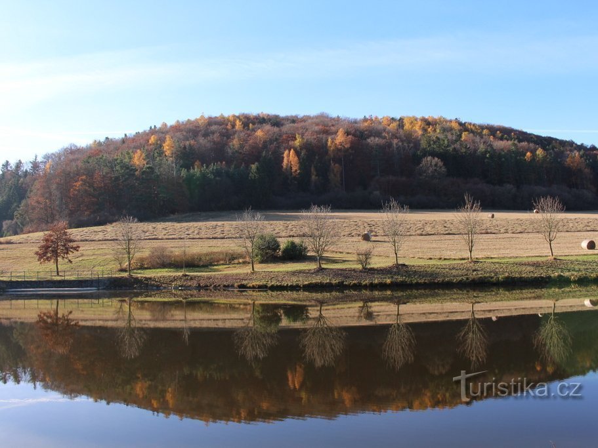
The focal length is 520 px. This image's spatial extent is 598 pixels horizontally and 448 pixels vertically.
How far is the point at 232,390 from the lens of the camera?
14.4m

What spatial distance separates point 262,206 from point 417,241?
33643mm

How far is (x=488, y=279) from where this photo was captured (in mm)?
35940

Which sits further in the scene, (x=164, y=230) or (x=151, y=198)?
(x=151, y=198)

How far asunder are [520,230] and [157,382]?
45937 millimetres

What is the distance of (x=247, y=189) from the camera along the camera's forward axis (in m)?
77.9

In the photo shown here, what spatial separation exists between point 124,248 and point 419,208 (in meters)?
47.2

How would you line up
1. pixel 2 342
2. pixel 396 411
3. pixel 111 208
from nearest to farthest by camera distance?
1. pixel 396 411
2. pixel 2 342
3. pixel 111 208

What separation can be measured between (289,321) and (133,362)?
8639mm

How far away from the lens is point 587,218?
5947 cm

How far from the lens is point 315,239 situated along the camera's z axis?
133ft

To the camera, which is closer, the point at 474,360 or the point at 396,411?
the point at 396,411

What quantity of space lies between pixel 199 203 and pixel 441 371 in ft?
207

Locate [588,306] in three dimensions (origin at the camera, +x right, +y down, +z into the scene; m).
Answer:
(14.40, 4.12, 25.86)

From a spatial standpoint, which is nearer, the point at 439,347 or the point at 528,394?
the point at 528,394

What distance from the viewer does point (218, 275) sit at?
40.0 metres

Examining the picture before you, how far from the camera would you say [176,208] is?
7329cm

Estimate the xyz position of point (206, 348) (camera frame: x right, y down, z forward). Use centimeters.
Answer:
(-346, 467, 1960)

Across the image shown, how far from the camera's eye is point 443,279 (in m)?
36.1

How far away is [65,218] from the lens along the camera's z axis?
6892 cm

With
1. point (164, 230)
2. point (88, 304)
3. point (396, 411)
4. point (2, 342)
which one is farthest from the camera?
point (164, 230)

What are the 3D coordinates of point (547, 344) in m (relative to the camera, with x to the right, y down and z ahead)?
(8.64, 4.19, 18.06)

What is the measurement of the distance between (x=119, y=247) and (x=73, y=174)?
30.1 metres
